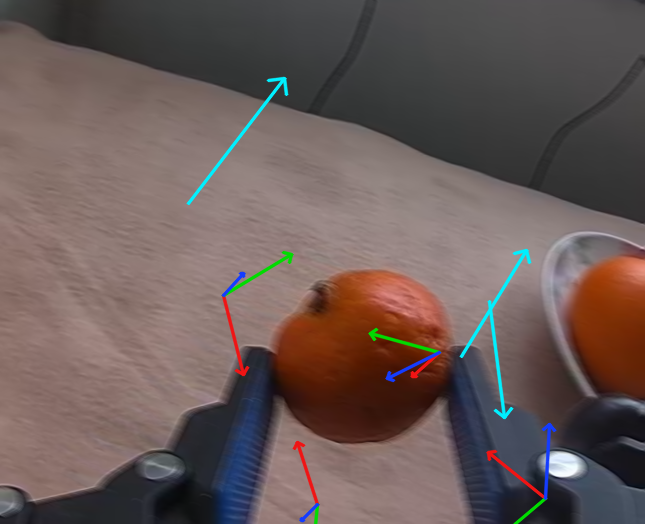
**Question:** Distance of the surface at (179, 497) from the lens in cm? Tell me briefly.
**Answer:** Close to 8.0cm.

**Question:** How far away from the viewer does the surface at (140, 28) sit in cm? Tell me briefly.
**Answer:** 45.5cm, roughly.

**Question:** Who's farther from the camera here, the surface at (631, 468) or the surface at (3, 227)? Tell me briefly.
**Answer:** The surface at (3, 227) sits farther back.

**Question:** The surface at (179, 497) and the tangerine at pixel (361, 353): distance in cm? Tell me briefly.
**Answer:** Roughly 4.5cm in a straight line.

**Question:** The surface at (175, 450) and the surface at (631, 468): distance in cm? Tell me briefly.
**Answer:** My estimate is 11.0cm.

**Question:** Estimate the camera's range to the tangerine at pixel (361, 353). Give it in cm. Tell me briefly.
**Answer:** It's about 10.6cm away.

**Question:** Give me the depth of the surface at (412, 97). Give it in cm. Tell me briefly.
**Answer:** The depth is 48.7cm.

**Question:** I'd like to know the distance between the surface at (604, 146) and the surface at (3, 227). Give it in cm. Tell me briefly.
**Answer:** Around 54.7cm, point to point.

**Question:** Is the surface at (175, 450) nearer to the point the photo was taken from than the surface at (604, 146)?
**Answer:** yes

